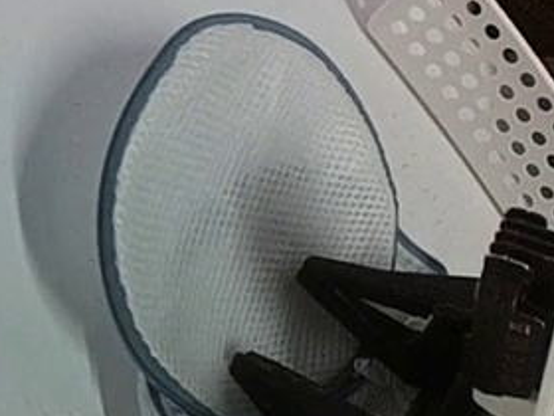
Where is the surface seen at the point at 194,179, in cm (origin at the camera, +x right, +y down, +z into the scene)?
(-3.1, -1.1, 25.5)

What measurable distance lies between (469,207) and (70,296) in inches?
9.18

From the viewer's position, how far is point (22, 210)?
0.823 feet

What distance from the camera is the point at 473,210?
381mm

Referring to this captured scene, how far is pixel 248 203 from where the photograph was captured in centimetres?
27.3

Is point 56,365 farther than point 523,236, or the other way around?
point 56,365

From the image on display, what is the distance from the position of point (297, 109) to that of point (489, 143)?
5.68 inches

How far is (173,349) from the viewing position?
0.790 ft

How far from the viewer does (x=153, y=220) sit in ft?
0.784

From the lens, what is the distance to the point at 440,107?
37.9 centimetres

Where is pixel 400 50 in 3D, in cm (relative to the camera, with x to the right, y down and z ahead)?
(7.1, -8.8, 37.3)

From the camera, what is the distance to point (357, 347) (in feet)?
0.936

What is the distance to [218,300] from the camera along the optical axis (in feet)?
0.859

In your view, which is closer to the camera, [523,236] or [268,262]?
[523,236]

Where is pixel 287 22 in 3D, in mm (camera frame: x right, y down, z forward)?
(8, -98, 355)

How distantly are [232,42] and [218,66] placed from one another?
0.037ft

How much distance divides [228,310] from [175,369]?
0.118 feet

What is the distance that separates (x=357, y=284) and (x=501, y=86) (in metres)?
0.146

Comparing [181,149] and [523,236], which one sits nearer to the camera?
[523,236]

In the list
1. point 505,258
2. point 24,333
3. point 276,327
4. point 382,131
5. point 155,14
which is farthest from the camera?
point 382,131

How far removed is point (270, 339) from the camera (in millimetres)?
272

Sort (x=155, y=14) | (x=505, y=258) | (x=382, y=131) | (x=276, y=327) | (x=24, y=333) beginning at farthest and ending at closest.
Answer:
(x=382, y=131)
(x=155, y=14)
(x=276, y=327)
(x=24, y=333)
(x=505, y=258)

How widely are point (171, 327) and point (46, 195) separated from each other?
0.074m
